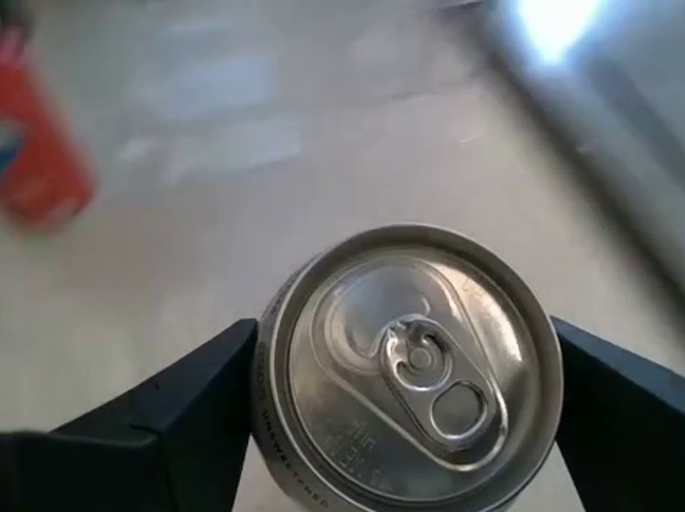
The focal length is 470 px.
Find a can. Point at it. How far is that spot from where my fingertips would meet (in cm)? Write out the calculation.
Where the fingertips would meet: pixel (400, 337), depth ≈ 10.9 cm
Can: pixel (408, 386), depth ≈ 8.2 cm
Ahead = object depth − fingertip depth = 8.2 − 10.9 = -2.7 cm
Right of the fingertips ≈ -0.1 cm
Down from the fingertips ≈ 0.4 cm
Straight-line distance = √(ahead² + right² + down²) = √((-2.7)² + (-0.1)² + 0.4²) = 2.7 cm
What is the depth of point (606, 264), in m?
0.348
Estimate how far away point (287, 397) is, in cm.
8.2
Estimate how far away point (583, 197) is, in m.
0.379
